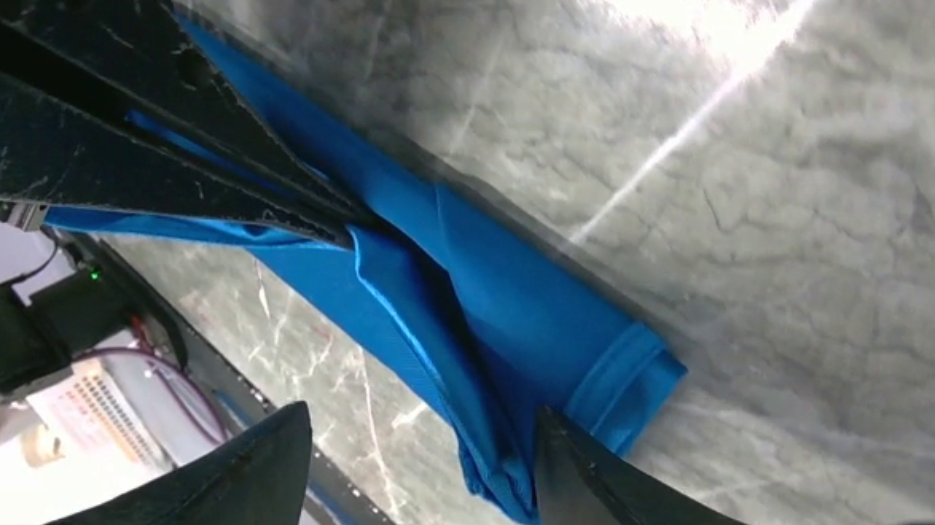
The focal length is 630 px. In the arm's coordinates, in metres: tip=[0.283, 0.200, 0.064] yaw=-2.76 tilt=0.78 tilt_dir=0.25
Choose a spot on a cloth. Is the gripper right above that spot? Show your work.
Cloth: at (477, 318)
Spot straight below the gripper: (454, 392)
Gap right in the image ≈ -0.007 m, after correcting for the viewing angle (in raw pixels, the point is right of the landing spot)
Gap up in the image ≈ 0.010 m
Image right, in the arm's axes = (cos(yaw), sin(yaw)) = (cos(-2.76), sin(-2.76)) = (-0.928, -0.372)
Image up, in the arm's axes = (-sin(yaw), cos(yaw)) = (0.372, -0.928)
Move = gap right × image right + gap up × image up = -0.007 × (-0.928, -0.372) + 0.010 × (0.372, -0.928) = (0.010, -0.007) m
Target = tip + move = (0.283, 0.200) + (0.010, -0.007) = (0.293, 0.193) m
Distance to move = √(0.010² + (-0.007)²) = 0.012 m
Lined up (within 0.02 m)? 0.012 < 0.02, so yes
